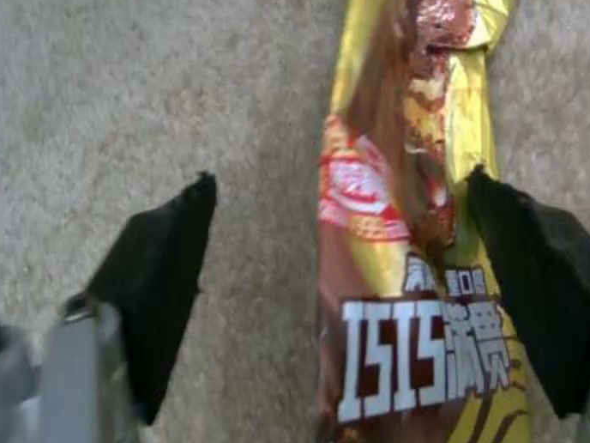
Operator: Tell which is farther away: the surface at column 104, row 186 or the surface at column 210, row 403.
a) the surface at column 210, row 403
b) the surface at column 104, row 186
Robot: b) the surface at column 104, row 186
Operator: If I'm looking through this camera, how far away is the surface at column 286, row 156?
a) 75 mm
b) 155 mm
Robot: b) 155 mm
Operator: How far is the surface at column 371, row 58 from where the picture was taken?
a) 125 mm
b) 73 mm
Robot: a) 125 mm
